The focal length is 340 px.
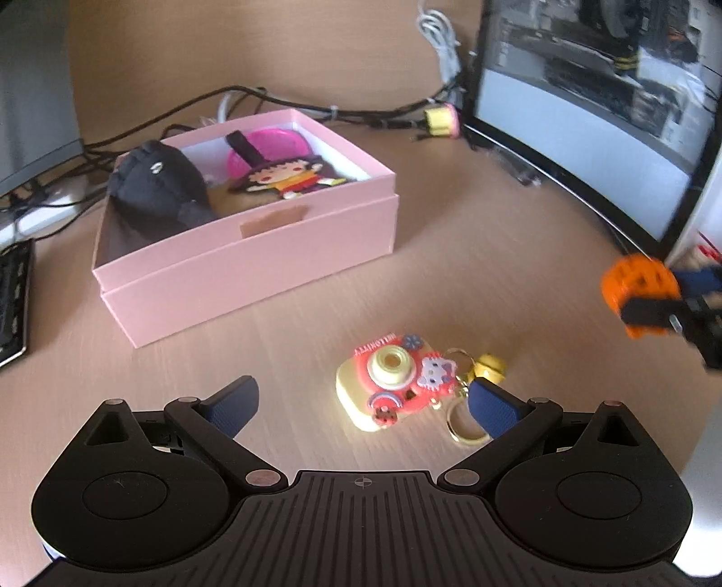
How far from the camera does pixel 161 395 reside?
0.165 meters

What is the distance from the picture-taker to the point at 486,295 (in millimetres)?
233

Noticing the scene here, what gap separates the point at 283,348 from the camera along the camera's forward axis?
195mm

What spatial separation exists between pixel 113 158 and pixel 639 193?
0.629 metres

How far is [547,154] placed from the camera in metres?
0.353

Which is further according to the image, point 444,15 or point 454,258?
point 444,15

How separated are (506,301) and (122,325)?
25.9cm

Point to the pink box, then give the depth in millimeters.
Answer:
(270, 266), 204 millimeters

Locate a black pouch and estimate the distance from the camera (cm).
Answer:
(153,185), 19.0 cm

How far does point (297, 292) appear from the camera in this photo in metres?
0.225

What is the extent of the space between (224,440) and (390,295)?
0.553ft

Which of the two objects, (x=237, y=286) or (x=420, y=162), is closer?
(x=237, y=286)

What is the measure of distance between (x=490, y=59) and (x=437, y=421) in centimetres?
47.8

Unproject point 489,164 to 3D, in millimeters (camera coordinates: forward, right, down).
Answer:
(402, 171, -178)

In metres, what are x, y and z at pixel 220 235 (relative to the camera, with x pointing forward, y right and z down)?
(0.171, -0.077, -0.034)

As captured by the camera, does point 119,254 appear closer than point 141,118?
Yes

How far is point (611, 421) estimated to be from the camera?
69 mm

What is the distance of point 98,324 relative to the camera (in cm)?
19.4

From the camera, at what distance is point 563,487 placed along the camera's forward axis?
0.168 ft
